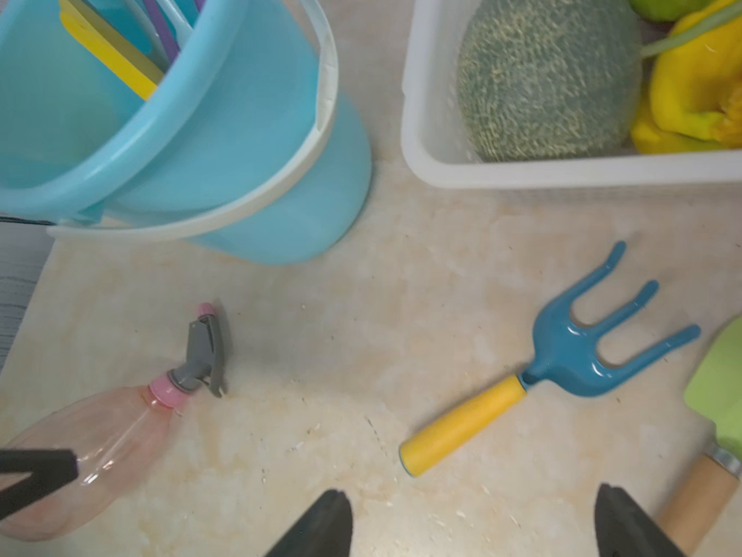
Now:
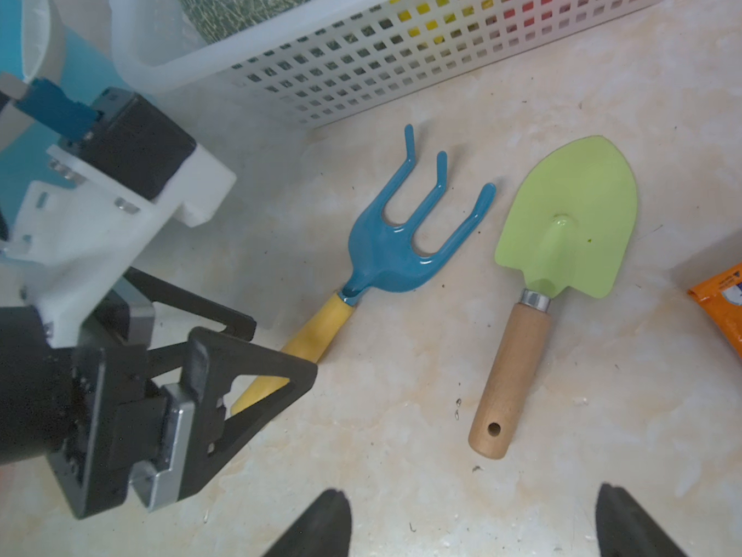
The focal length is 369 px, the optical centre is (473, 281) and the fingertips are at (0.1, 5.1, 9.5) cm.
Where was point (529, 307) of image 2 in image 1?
[720, 466]
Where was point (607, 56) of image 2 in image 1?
out of view
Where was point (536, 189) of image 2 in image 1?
out of view
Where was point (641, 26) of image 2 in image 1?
out of view
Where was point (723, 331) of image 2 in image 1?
out of view
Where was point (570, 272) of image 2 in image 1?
out of view
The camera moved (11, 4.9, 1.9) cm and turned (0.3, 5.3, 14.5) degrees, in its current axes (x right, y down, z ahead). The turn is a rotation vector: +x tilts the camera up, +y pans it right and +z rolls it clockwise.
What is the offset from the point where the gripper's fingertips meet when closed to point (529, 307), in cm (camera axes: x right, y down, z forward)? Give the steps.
Same point in image 1: (720, 466)
Lens distortion: small
Corrected for the turn = (720, 466) rotated by (-0.3, -5.3, -14.5) degrees = (710, 398)
Disparity in x = 710 - 529 = 181 px
Pixels from centre = 710 - 473 = 237 px
Depth = (focal length * move right - pixels from centre * move ahead) / disparity = (369 * 11 - 237 * 1.9) / 181 = (4059 - 450.3) / 181 = 3608.7 / 181 = 19.9 cm
Right of the camera = (x - centre x) * depth / focal length = (529 - 473) * 19.9 / 369 = 3.0 cm
Down from the camera = (y - centre y) * depth / focal length = (307 - 281) * 19.9 / 369 = 1.4 cm
Offset = (right, down, depth) - fingertips = (3.0, 1.4, 19.9) - (0.1, 5.1, 9.5) = (2.9, -3.7, 10.4) cm
Between the fingers? no
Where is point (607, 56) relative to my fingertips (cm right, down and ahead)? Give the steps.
Same point in image 1: out of view, so can't triangulate
Estimated depth: about 23.7 cm
Right of the camera: about 8.7 cm
Down from the camera: about -13.5 cm
Offset = (right, down, depth) - fingertips = (8.7, -13.5, 23.7) - (0.1, 5.1, 9.5) = (8.6, -18.6, 14.2) cm
Between the fingers? no
